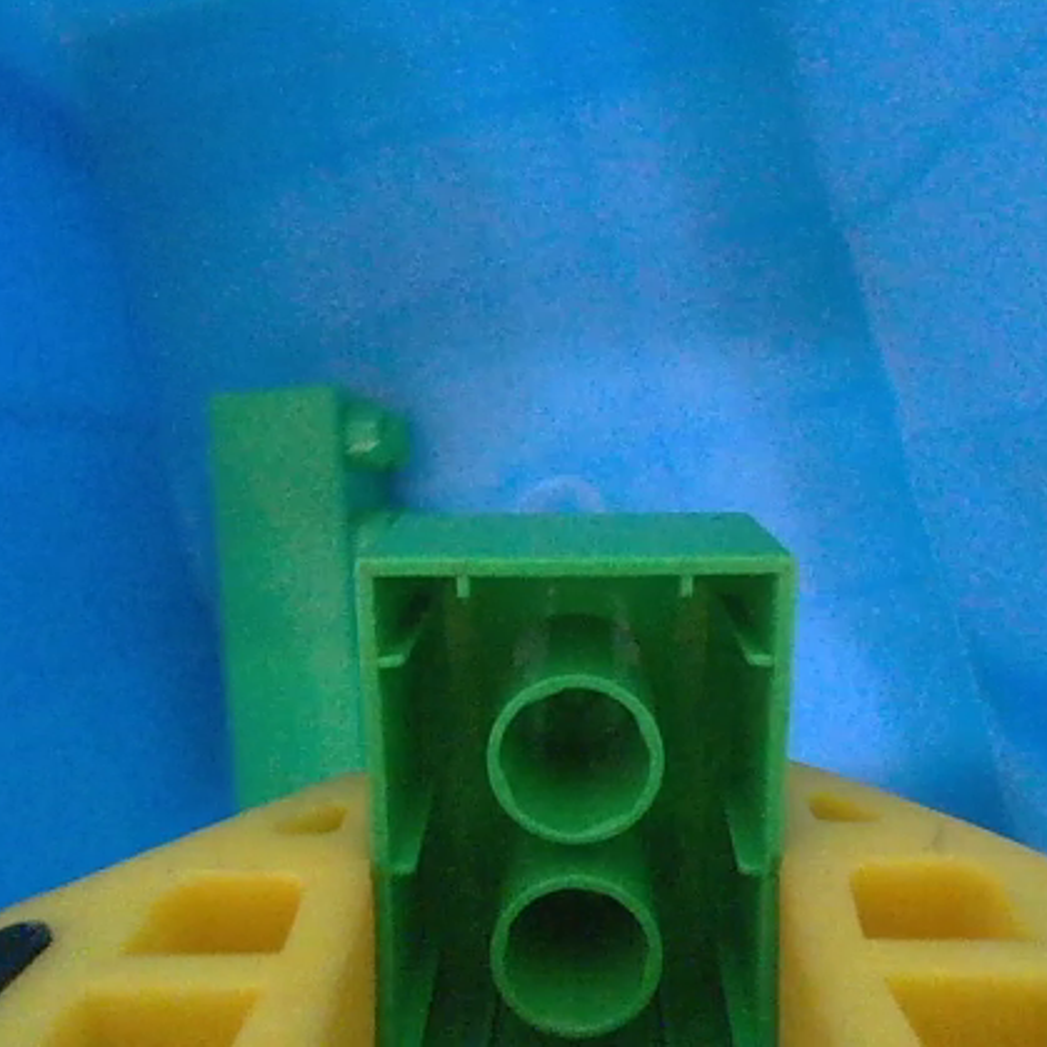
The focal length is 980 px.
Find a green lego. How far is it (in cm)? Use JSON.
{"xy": [301, 458], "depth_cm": 14.3}
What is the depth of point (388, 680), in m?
0.071
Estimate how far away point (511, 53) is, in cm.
17.6
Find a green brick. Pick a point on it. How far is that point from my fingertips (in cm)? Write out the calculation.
Where the fingertips would meet: at (574, 818), depth ≈ 9.3 cm
Green brick: at (578, 673), depth ≈ 7.1 cm
Ahead = object depth − fingertip depth = 7.1 − 9.3 = -2.2 cm
Right of the fingertips ≈ 0.0 cm
Down from the fingertips ≈ -1.9 cm
Distance = √(ahead² + right² + down²) = √((-2.2)² + 0.0² + (-1.9)²) = 2.9 cm
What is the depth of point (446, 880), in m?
0.084
